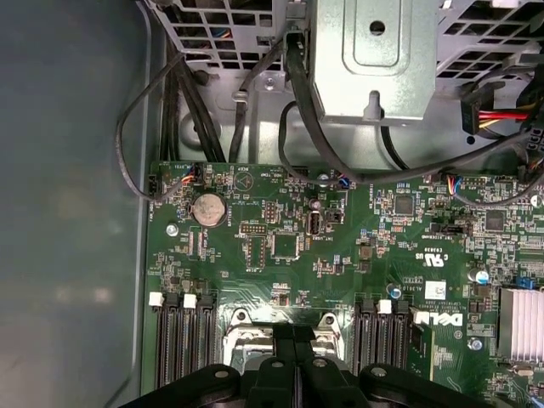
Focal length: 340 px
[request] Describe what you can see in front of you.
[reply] I'm looking down at a green circuit board inside a metal computer chassis, with dark cables running across the upper part. There are black memory slots near the bottom, a silver finned heatsink at the right, and a plain grey surface on the left. My black gripper reaches in from the bottom edge.
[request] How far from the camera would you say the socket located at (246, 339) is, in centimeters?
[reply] 20.4
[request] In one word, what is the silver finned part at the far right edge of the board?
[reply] Heatsink
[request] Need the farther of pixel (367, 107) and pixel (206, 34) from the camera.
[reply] pixel (206, 34)
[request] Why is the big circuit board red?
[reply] It isn't red; it's green.
